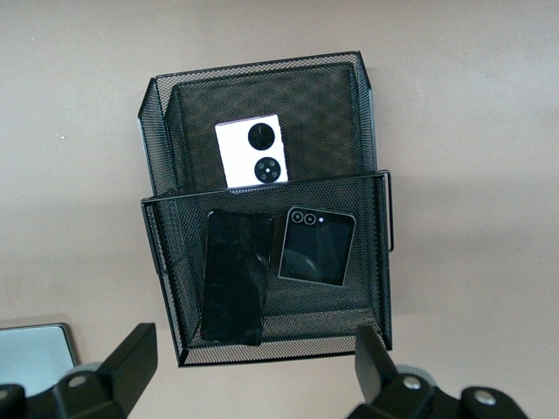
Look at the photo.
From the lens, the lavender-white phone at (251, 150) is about 39.4 centimeters away.
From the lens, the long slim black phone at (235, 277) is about 37.3 centimeters away.
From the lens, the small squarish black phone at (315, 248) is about 36.0 centimeters away.
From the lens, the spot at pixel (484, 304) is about 51.9 centimeters away.
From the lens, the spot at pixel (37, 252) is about 52.7 centimeters away.
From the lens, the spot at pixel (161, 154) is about 39.1 centimeters away.
